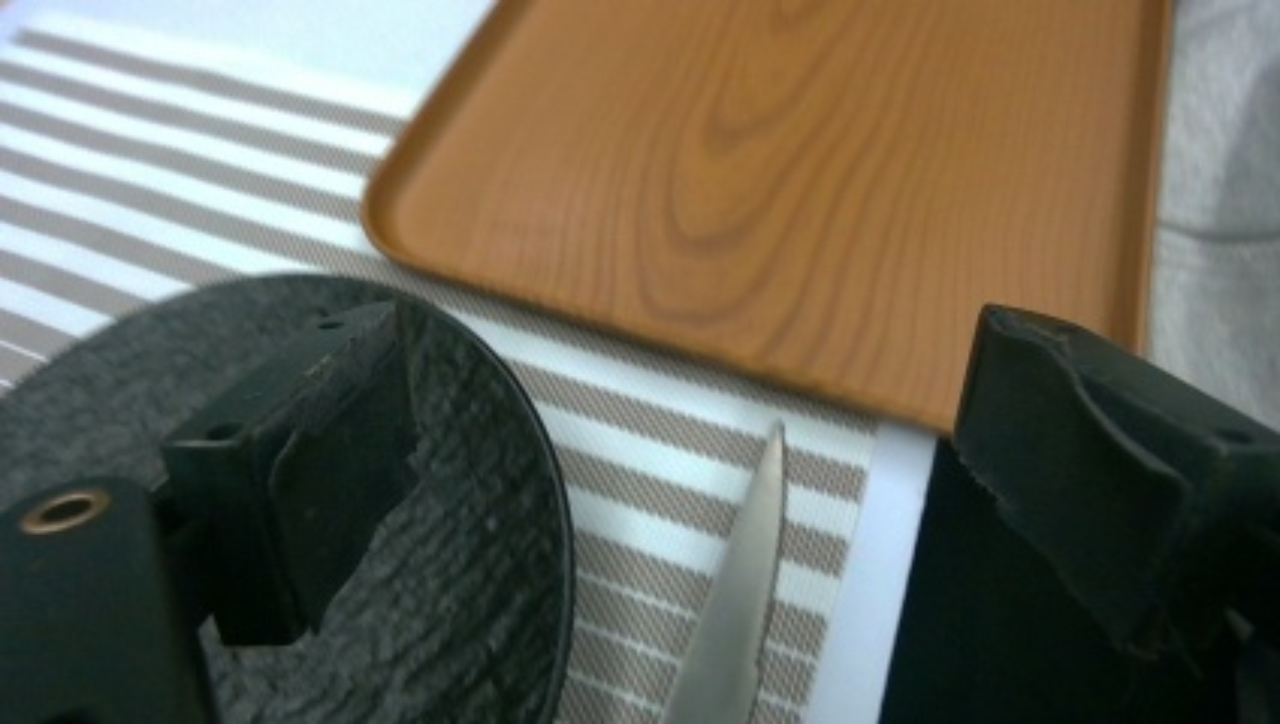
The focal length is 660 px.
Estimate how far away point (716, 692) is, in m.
0.175
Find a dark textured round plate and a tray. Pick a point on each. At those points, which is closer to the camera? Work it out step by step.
Dark textured round plate: at (439, 647), depth ≈ 17.5 cm
Tray: at (759, 179), depth ≈ 24.8 cm
Comparison: 17.5 < 24.8
Closer: dark textured round plate
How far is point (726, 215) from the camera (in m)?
0.242
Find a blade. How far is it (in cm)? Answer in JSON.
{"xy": [716, 683], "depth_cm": 17.6}
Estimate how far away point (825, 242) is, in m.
0.234
